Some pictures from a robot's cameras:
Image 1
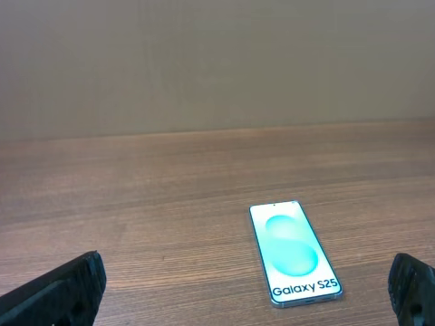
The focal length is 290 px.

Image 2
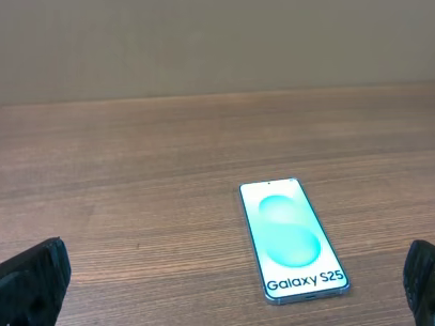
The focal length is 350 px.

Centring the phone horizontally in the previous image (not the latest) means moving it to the left.
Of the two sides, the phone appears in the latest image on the right.
